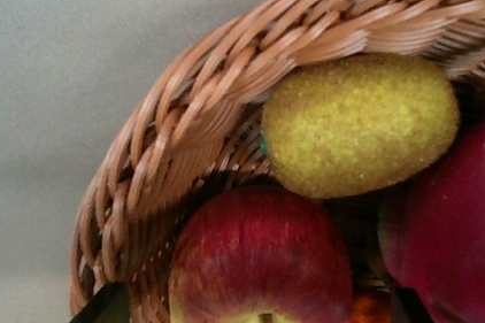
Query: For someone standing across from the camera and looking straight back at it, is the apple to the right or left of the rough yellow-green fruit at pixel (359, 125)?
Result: Right.
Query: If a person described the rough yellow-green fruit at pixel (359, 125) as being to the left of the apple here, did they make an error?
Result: Yes.
